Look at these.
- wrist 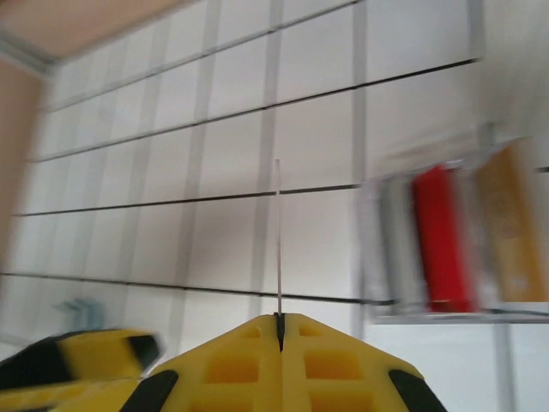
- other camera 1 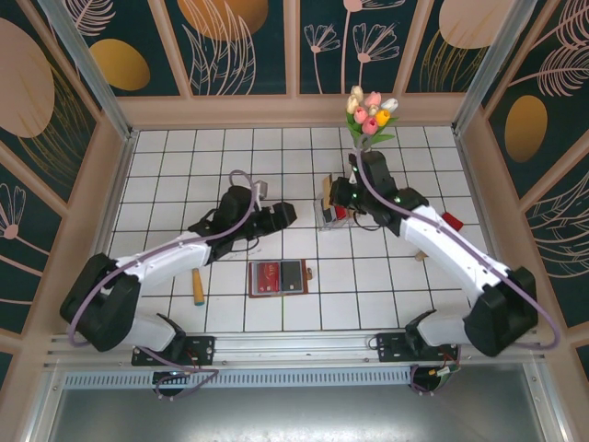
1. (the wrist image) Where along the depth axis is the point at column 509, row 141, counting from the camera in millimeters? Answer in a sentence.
I'd estimate 253 mm.
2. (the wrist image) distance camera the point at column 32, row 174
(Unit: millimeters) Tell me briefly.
618 mm or so.
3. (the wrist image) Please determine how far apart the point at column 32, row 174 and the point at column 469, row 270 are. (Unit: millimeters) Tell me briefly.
Around 708 mm, point to point.
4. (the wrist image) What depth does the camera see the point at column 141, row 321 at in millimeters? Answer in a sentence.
It's 399 mm away.
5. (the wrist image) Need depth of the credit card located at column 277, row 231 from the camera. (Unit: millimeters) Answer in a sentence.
The depth is 333 mm.
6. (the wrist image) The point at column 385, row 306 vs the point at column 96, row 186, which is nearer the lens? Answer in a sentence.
The point at column 385, row 306 is nearer.
